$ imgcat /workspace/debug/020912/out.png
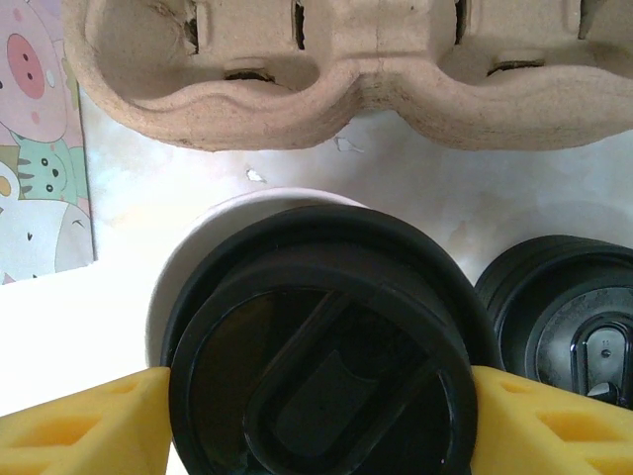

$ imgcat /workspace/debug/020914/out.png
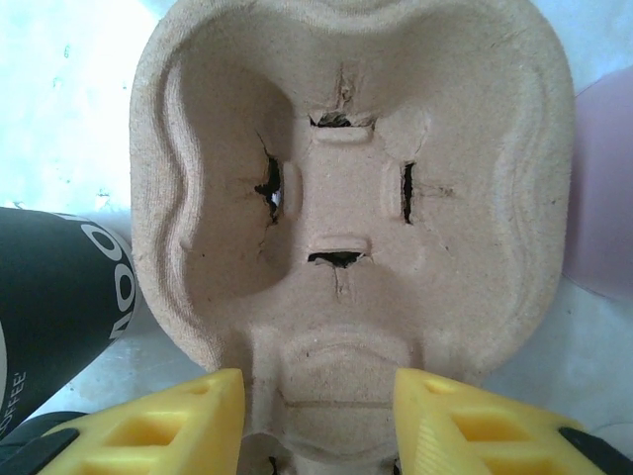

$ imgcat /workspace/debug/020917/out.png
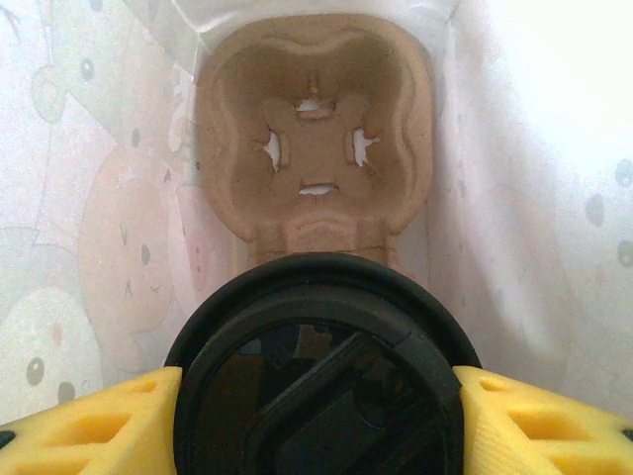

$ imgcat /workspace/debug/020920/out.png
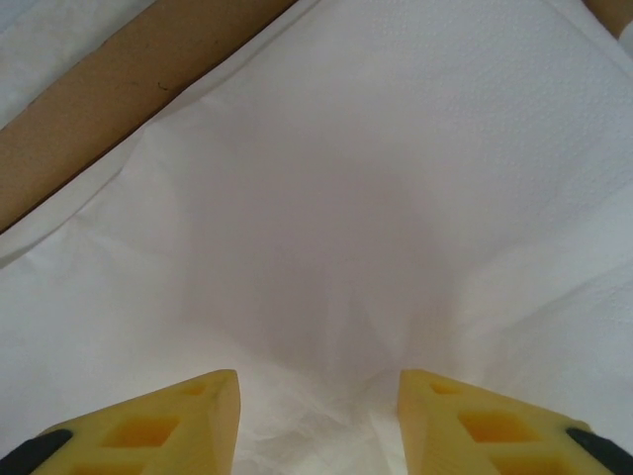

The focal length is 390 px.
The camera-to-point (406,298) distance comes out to 10 cm.
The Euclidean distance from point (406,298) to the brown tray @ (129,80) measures 9 cm.
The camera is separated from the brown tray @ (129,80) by 11 cm.
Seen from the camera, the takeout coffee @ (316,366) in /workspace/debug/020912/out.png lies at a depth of 9 cm.
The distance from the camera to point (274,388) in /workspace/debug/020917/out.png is 8 cm.
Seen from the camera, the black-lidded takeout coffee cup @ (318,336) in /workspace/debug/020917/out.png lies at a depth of 8 cm.
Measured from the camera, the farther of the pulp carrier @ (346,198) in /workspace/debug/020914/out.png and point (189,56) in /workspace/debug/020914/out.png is the pulp carrier @ (346,198) in /workspace/debug/020914/out.png.
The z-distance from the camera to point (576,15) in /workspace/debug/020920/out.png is 10 cm.
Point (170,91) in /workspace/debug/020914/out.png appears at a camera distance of 9 cm.
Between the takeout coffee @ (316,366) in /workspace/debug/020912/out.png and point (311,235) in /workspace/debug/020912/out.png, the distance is 3 cm.
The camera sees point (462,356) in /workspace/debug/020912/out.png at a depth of 8 cm.
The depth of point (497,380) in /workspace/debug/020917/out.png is 8 cm.
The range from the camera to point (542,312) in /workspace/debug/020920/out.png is 9 cm.
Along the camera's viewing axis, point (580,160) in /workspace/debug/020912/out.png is 19 cm out.
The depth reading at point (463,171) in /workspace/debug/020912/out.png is 20 cm.
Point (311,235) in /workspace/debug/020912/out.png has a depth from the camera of 10 cm.
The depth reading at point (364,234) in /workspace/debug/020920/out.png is 10 cm.
